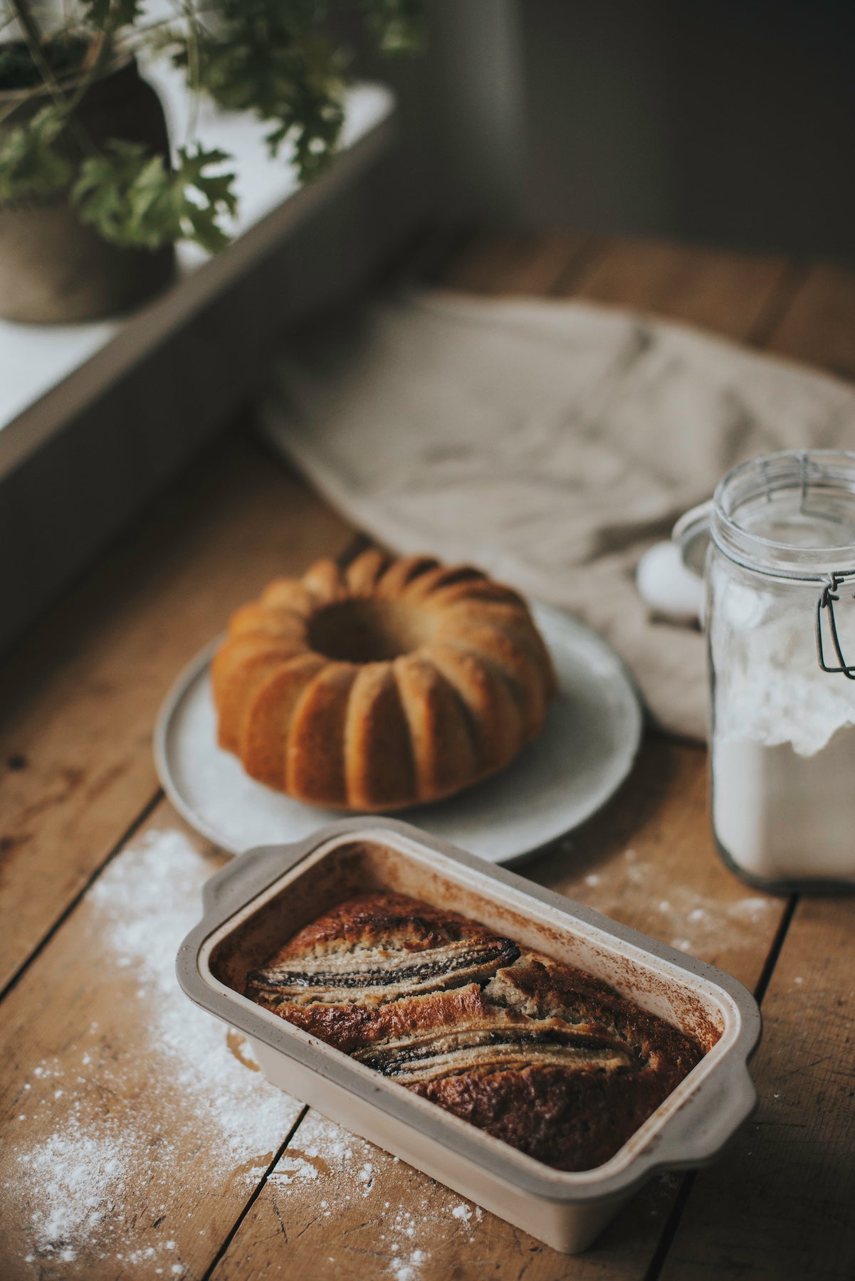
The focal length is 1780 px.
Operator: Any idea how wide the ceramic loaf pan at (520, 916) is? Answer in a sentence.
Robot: Width-wise, the ceramic loaf pan at (520, 916) comes in at 12.7 centimeters.
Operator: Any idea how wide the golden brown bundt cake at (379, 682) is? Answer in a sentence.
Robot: Width-wise, the golden brown bundt cake at (379, 682) comes in at 17.6 centimeters.
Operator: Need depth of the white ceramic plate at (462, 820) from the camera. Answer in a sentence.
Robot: Relative to the camera, the white ceramic plate at (462, 820) sits at a depth of 93.4 centimeters.
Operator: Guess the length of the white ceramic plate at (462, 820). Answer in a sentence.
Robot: Taking its longest dimension, the white ceramic plate at (462, 820) measures about 25.7 centimeters.
